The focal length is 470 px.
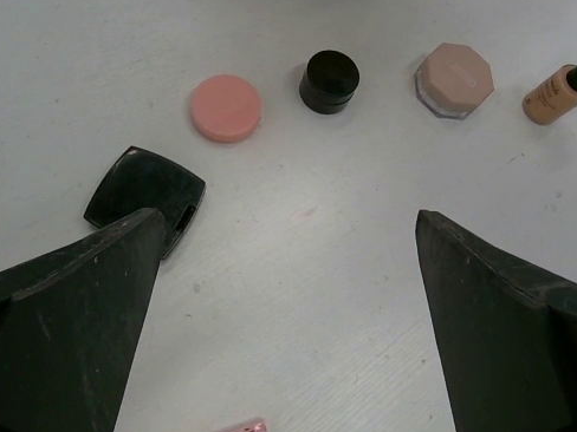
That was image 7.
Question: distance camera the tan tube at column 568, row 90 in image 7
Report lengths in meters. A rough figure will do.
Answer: About 0.40 meters

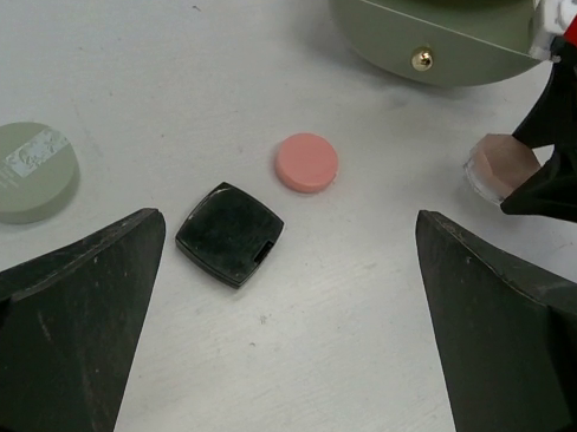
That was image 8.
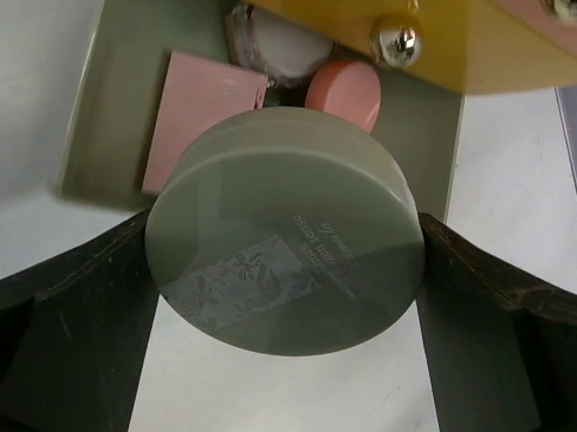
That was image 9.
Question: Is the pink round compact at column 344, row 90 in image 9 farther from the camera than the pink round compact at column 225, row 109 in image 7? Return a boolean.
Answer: False

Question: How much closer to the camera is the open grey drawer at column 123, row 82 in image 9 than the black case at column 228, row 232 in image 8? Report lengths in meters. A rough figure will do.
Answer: 0.14 meters

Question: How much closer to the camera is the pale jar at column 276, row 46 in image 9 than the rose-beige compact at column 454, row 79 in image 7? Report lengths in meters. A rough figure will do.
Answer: 0.15 meters

